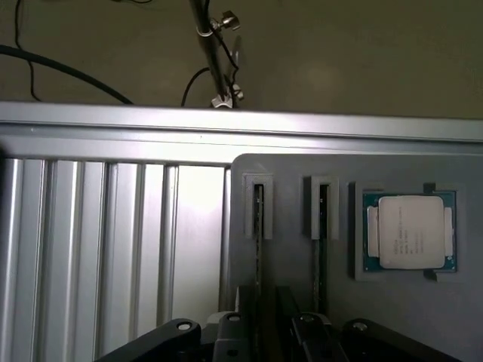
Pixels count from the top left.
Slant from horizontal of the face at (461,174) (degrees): 2
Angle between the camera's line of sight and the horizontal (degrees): 87
